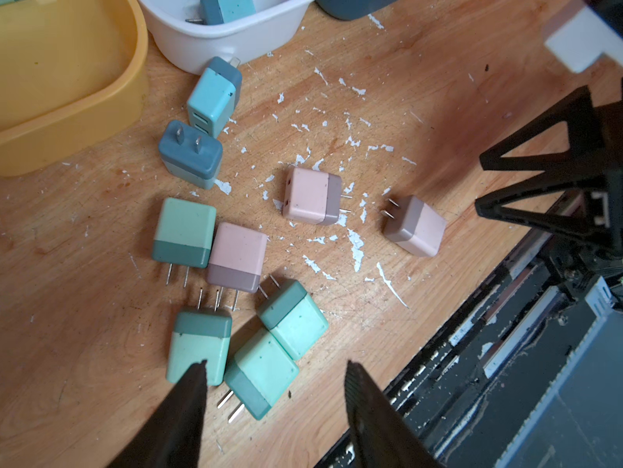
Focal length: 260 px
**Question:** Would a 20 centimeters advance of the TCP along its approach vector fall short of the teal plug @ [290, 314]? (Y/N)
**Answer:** N.

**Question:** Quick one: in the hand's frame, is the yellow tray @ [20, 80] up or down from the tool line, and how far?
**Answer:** Up: 9.1 centimeters.

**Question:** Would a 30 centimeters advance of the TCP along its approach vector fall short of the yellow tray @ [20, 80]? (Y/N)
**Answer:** N.

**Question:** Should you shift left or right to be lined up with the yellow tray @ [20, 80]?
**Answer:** Left.

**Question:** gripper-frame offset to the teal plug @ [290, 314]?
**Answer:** Right: 1.4 centimeters, down: 6.1 centimeters, forward: 9.1 centimeters.

